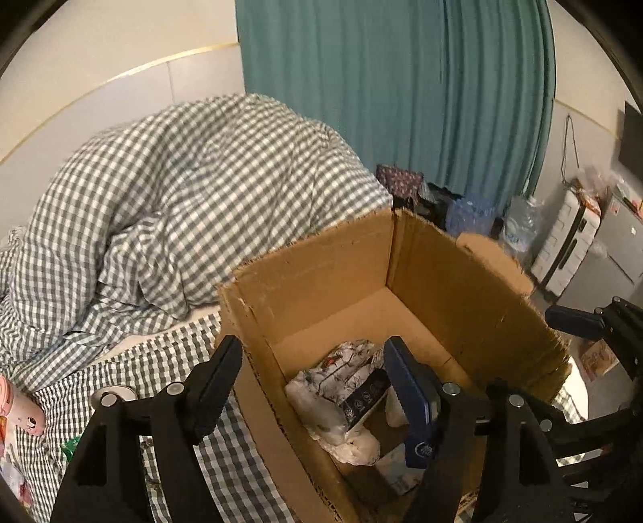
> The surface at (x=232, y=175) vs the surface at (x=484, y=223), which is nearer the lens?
the surface at (x=232, y=175)
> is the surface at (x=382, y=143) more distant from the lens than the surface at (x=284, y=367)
yes
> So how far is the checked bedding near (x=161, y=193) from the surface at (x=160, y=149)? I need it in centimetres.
approx. 7.1 cm
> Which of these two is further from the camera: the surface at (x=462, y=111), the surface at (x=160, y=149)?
the surface at (x=462, y=111)
